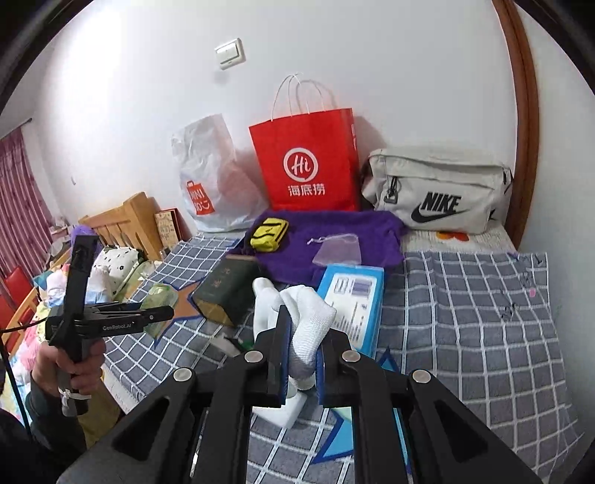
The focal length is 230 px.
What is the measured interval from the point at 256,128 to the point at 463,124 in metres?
0.53

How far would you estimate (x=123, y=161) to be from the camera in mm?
836

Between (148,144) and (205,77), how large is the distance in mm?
421

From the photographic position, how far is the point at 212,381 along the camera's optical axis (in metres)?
0.06

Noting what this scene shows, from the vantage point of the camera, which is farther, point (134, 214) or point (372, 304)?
point (134, 214)

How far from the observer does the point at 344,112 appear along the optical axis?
429 mm

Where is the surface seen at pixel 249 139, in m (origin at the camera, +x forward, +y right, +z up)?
(0.624, -0.160, 0.344)

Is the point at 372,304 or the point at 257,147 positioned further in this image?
the point at 257,147

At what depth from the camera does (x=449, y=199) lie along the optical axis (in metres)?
0.41

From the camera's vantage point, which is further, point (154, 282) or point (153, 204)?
point (153, 204)

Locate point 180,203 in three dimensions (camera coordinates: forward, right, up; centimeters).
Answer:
(88.1, -52.6, 21.4)

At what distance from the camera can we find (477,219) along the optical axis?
402 millimetres

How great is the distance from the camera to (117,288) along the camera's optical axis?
95.1 centimetres

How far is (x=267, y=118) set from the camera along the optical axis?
568mm

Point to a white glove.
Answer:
[309, 320]

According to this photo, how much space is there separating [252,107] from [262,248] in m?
0.42

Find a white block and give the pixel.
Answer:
(285, 409)

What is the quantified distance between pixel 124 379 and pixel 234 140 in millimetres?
695

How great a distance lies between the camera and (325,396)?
6.2 centimetres
